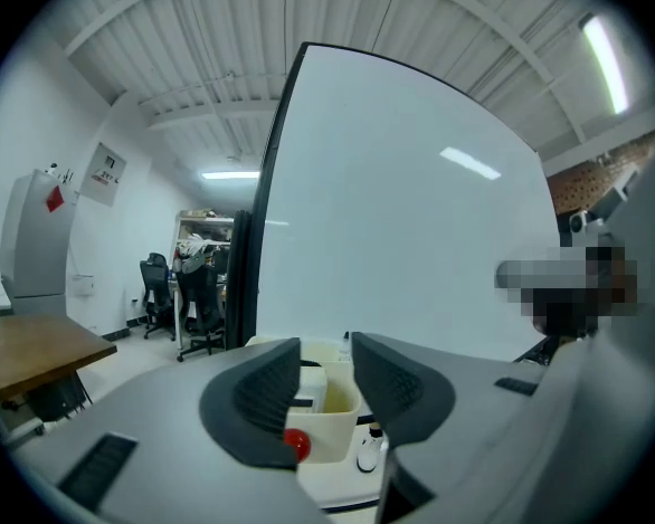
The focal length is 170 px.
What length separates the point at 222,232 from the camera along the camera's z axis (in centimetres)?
251.7

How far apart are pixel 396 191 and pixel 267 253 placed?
0.21 meters

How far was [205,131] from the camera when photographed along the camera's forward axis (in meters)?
1.47

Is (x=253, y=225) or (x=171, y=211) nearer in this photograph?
(x=253, y=225)

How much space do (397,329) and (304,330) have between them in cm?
13.4

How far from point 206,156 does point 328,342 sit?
3.02m

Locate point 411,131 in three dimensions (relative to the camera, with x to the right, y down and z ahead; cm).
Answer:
(16.2, -24.8, 25.2)

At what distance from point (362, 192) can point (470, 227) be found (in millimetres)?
216

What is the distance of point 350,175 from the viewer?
0.23 m

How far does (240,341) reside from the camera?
0.20 m

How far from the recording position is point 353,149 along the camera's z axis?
9.31 inches

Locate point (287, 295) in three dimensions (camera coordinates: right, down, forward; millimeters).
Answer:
(-52, 44, 217)

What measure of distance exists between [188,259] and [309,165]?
1.42 m

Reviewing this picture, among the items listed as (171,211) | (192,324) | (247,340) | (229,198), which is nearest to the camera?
(247,340)

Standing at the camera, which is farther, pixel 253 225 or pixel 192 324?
pixel 192 324

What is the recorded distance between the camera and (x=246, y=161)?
2139mm

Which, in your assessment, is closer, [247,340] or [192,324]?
[247,340]

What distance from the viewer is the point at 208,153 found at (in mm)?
1881

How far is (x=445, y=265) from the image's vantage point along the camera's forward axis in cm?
24.1

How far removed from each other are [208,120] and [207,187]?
153.7 cm

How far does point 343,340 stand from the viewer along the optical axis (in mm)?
222

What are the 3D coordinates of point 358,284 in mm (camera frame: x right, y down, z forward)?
(42, 31, 228)

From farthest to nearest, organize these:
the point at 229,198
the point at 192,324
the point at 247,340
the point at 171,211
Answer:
the point at 229,198, the point at 171,211, the point at 192,324, the point at 247,340
